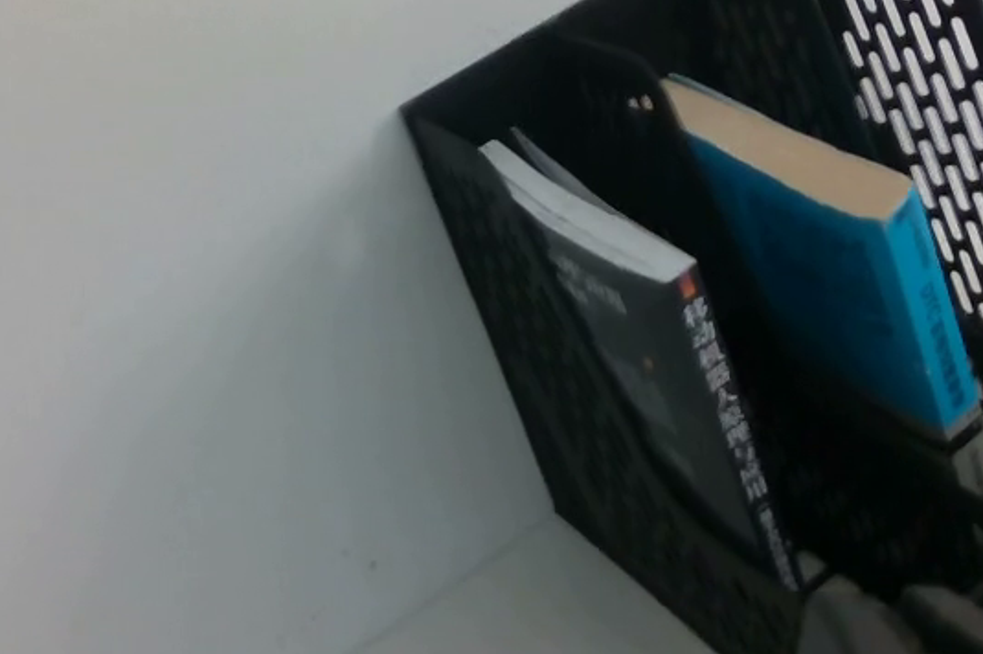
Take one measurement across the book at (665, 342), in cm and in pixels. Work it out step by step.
Actual span ≈ 18.5 cm
Opposite edges: (583, 197), (800, 581)
Span in the image = √((800 − 583)² + (581 − 197)²) = 441 px
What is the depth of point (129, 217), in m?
0.502
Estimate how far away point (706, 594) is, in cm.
53.4
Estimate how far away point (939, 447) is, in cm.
46.0
